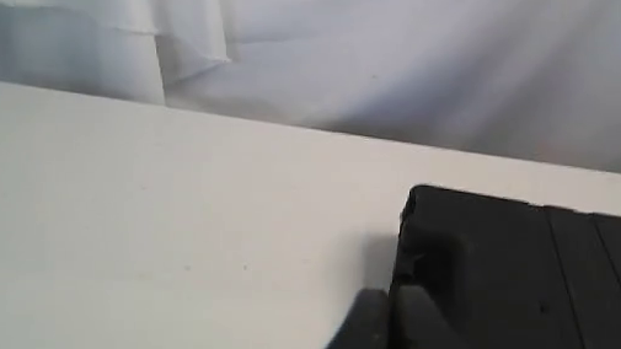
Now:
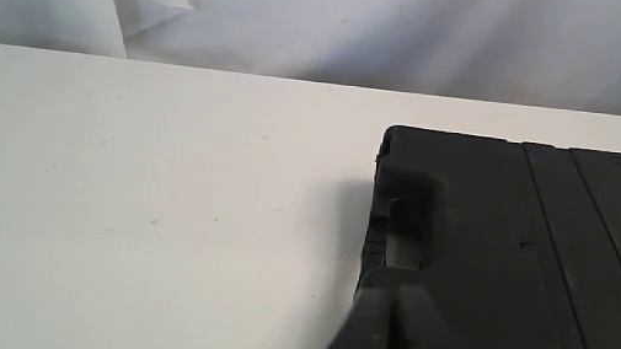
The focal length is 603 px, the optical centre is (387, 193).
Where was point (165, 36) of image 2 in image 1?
[203, 85]
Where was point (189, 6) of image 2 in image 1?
[228, 59]
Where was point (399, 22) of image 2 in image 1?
[426, 79]
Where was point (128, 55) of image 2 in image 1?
[167, 103]
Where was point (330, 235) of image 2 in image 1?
[353, 289]
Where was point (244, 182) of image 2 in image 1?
[272, 233]
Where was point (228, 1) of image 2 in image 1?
[264, 55]
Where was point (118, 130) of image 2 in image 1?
[156, 178]
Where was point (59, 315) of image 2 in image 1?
out of view
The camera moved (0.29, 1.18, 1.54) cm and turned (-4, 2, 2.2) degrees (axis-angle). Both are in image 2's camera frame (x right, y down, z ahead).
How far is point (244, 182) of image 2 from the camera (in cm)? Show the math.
Match in image 1: (272, 233)
Lens distortion: small
Corrected for the turn = (272, 233) rotated by (4, -2, -2.2) degrees = (251, 196)
Disparity in y = 196 - 182 = 14 px
Pixels from centre = 196 - 193 = 3 px
Depth = (focal length * move down - pixels from centre * move ahead) / disparity = (603 * 1.18 - 3 * 1.54) / 14 = (711.54 - 4.62) / 14 = 706.92 / 14 = 50.5 cm
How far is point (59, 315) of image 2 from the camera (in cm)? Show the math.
Match in image 1: out of view, so can't triangulate
Depth by eye ~ 36.1 cm
